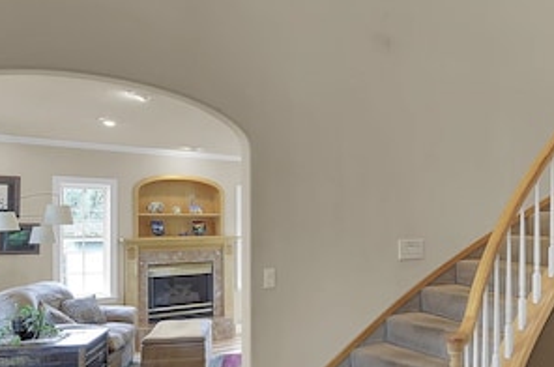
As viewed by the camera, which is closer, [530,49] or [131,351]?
[530,49]

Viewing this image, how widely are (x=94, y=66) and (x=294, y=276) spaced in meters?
1.56

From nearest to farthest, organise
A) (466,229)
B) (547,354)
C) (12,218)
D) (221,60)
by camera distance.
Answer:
(547,354), (221,60), (466,229), (12,218)

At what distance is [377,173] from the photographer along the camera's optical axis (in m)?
3.61

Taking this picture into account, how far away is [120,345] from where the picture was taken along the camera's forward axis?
5.66 meters

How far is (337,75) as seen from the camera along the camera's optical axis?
3532 mm

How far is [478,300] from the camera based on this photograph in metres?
2.21

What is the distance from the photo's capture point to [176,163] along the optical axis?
8.36 meters

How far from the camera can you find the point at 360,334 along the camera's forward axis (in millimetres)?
3495

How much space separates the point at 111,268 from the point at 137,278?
1.18ft

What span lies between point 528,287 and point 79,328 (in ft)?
13.2

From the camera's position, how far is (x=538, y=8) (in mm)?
4221

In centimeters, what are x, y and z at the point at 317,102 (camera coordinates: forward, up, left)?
(345, 50, -27)

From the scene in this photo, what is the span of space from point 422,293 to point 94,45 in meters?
2.49

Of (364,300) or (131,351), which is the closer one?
(364,300)

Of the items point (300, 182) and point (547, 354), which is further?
point (300, 182)

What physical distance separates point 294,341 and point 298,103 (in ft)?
4.71

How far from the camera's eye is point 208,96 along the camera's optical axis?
3112 millimetres

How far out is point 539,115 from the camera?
4.17 metres

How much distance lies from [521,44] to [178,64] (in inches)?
107

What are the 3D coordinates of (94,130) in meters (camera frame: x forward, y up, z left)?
(6.72, 0.60, 2.05)

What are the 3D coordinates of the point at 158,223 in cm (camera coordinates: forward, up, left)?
(845, -61, 171)

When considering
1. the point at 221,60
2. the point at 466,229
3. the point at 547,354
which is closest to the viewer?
the point at 547,354
